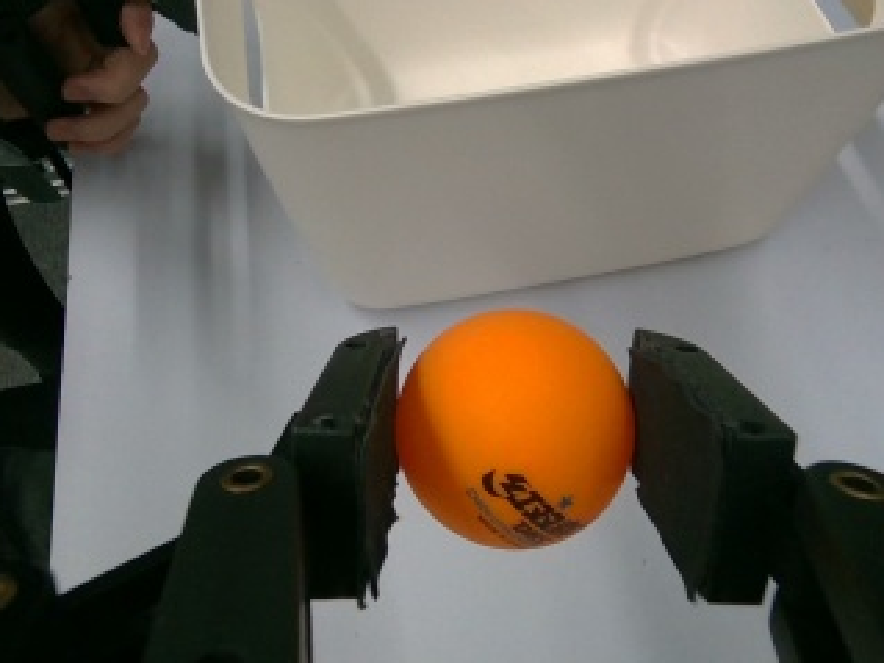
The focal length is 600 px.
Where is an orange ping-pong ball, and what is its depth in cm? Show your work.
Pixel: (514, 425)
Edge pixels: (515, 309), (515, 547)
Apparent size = 547 − 309 = 238 px
Physical size ≈ 3.5 cm
Depth = focal length × physical size / apparent size = 600 × 3.5 / 238 = 8.8 cm
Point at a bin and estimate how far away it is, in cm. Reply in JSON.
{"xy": [561, 151], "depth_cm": 20.8}
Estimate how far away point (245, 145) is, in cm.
36.4
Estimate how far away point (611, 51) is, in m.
0.379
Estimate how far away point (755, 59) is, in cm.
18.4
